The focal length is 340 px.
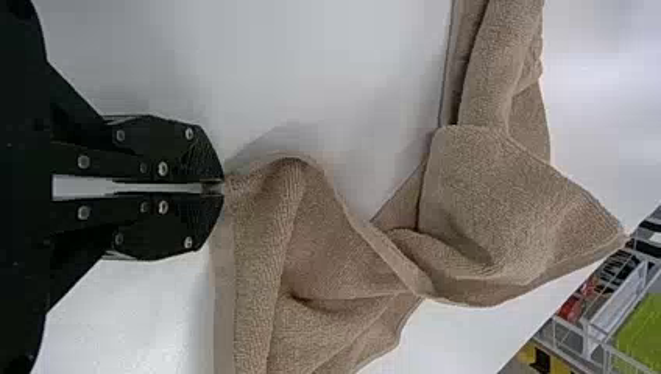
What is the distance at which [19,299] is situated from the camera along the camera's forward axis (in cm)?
9.7

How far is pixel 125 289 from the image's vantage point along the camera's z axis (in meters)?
0.195

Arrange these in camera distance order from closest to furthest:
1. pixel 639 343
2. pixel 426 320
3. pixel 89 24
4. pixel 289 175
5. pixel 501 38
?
pixel 89 24 → pixel 289 175 → pixel 501 38 → pixel 426 320 → pixel 639 343

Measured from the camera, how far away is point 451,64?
27.2cm

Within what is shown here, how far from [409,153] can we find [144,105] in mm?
190

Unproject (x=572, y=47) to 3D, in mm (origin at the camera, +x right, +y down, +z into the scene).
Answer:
(249, -145, 352)

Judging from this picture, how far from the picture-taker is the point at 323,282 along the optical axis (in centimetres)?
26.1

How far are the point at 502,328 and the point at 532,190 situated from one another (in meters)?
0.290

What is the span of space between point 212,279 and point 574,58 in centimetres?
41.4

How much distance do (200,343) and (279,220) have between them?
10.6 cm

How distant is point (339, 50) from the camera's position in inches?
8.67

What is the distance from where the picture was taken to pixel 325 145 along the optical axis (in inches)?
9.24

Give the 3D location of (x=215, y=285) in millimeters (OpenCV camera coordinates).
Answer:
(-79, 66, 222)

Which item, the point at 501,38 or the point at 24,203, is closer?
the point at 24,203

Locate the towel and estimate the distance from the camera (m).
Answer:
(491, 211), 0.236 m

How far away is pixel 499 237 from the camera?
0.757ft

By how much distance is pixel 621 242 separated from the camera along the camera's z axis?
0.236m

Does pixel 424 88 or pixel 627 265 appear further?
pixel 627 265
